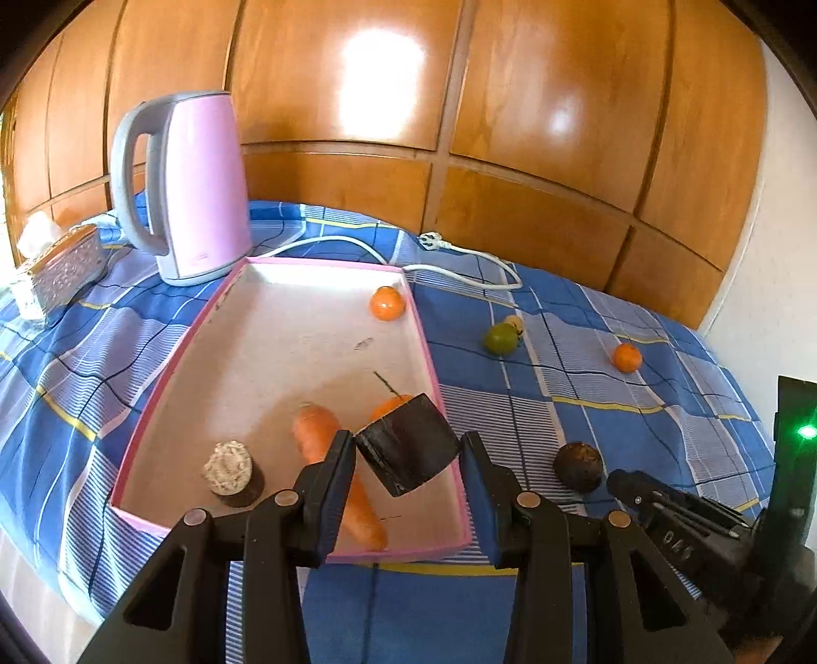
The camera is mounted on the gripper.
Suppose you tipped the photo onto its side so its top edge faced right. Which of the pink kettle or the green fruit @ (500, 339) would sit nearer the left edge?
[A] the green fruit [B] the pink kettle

A

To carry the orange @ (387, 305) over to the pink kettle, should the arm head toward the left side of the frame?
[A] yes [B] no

A

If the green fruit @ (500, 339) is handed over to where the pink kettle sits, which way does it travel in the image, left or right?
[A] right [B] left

B

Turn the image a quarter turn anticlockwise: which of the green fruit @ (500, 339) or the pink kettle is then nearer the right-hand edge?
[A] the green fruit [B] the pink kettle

A

